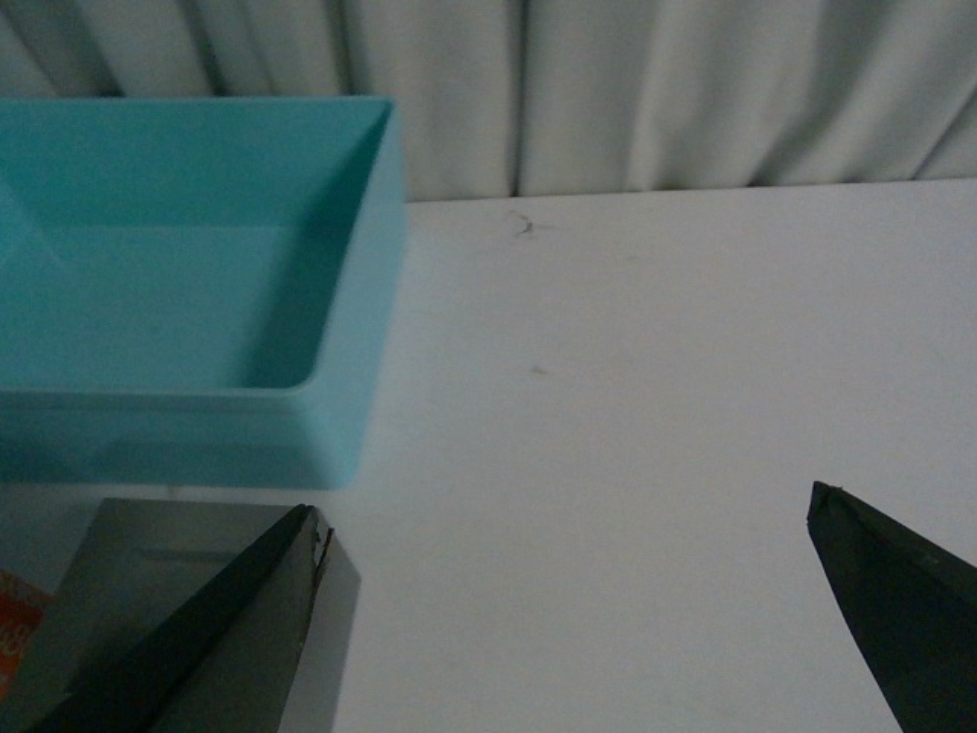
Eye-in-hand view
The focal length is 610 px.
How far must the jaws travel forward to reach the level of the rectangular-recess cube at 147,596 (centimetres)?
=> 7 cm
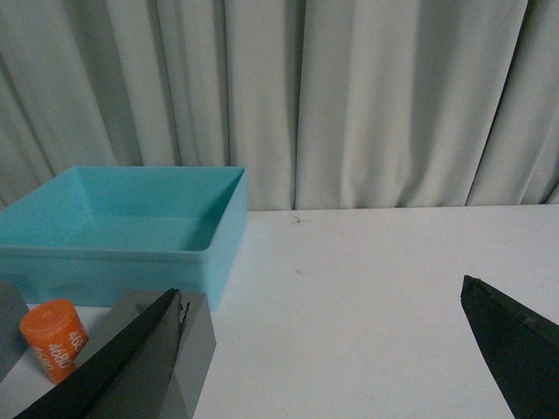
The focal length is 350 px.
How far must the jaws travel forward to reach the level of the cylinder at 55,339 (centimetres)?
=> 14 cm
